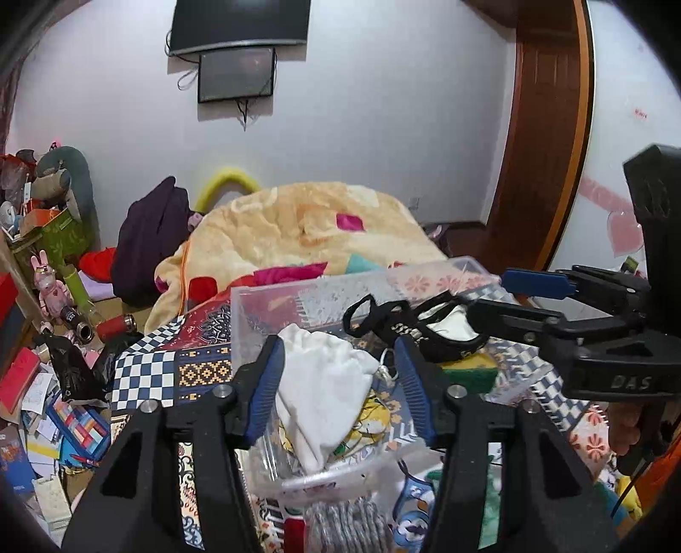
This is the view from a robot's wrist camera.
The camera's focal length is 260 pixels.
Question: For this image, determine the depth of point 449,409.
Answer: 7.0 centimeters.

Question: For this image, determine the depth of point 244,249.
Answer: 65.6 centimeters.

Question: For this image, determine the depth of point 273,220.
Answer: 72.1 centimeters.

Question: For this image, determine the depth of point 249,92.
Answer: 103.4 centimeters.

